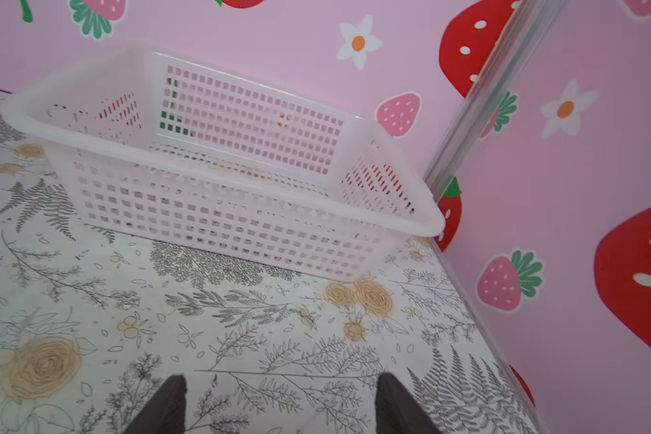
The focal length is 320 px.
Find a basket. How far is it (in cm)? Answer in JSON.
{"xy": [186, 137], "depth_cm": 46.1}
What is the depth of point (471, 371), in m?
0.298
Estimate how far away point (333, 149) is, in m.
0.482
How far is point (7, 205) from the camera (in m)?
0.292
